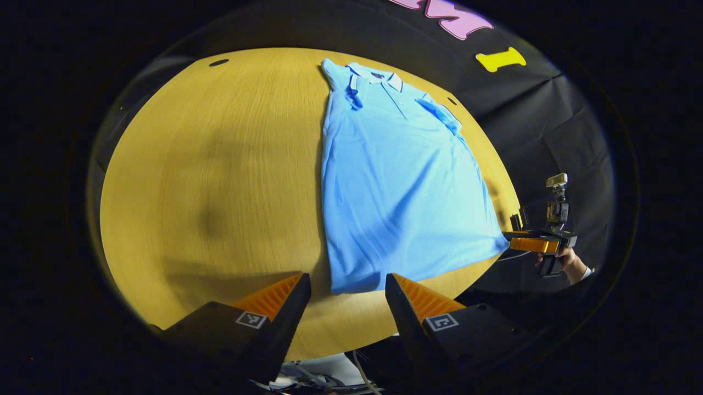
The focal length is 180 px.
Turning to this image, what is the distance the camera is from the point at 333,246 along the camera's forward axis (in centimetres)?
15.0

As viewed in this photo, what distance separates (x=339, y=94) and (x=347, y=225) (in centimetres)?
23.3

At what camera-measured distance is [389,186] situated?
0.662ft

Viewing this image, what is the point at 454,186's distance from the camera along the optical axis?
0.261m

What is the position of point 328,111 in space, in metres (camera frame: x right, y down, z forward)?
(-0.033, -0.143, 0.213)

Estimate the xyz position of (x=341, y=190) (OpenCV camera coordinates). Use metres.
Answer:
(-0.010, -0.013, 0.176)

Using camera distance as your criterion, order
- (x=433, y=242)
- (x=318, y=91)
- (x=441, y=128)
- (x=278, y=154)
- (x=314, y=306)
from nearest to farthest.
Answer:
1. (x=314, y=306)
2. (x=278, y=154)
3. (x=433, y=242)
4. (x=318, y=91)
5. (x=441, y=128)

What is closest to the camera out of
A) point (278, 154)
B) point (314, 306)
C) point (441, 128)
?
point (314, 306)

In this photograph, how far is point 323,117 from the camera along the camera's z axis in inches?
8.38

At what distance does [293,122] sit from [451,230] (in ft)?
0.884

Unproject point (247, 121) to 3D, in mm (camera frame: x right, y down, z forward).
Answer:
(-126, -110, 166)

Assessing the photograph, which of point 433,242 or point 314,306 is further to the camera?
point 433,242

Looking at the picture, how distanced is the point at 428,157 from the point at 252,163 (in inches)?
9.93

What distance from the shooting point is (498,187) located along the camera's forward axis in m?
0.387

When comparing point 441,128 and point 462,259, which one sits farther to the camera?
point 441,128

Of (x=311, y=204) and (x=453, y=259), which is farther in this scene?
(x=453, y=259)

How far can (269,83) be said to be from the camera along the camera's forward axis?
8.14 inches

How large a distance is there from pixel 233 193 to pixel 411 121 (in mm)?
319

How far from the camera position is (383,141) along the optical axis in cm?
23.1

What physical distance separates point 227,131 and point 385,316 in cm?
29.2

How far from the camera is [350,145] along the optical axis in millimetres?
205

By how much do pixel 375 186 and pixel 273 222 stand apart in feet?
0.380

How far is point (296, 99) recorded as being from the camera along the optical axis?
21.0 cm
